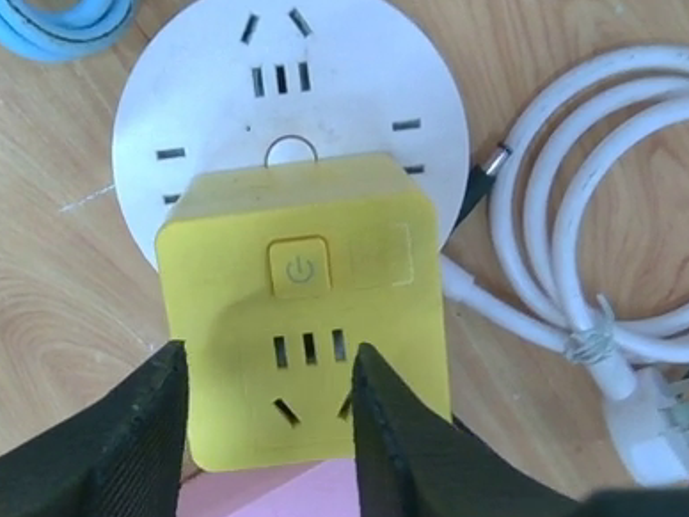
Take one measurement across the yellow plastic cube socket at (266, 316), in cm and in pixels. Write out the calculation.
Actual span ~ 5.8 cm
Endpoints: (171, 328), (441, 295)
Span in the image = sqrt((441 - 171)**2 + (328 - 295)**2) = 272 px
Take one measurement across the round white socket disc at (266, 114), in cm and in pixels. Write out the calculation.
Actual span ~ 9.6 cm
Endpoints: (114, 128), (461, 98)
Span in the image = sqrt((461 - 114)**2 + (128 - 98)**2) = 348 px
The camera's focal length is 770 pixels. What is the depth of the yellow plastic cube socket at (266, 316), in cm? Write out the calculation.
Distance = focal length * actual span / span in the image = 770 * 5.8 / 272 = 16.4 cm
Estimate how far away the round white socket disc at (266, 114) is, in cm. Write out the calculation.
Distance = focal length * actual span / span in the image = 770 * 9.6 / 348 = 21.2 cm
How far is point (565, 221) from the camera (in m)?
0.234
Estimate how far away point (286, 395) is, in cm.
16.8
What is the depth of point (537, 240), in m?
0.241
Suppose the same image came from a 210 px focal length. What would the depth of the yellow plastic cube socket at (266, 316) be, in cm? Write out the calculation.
Distance = focal length * actual span / span in the image = 210 * 5.8 / 272 = 4.5 cm
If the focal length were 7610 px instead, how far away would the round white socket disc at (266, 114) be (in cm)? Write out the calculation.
Distance = focal length * actual span / span in the image = 7610 * 9.6 / 348 = 209.9 cm
